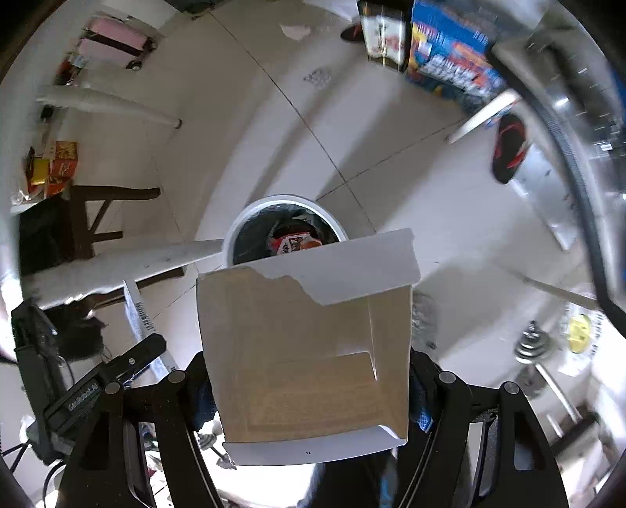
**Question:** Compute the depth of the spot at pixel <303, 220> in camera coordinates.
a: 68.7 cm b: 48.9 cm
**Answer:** b

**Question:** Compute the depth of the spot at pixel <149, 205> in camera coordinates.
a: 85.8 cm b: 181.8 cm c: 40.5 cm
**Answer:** a

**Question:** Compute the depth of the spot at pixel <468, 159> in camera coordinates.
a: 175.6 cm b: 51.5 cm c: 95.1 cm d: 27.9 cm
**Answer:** b

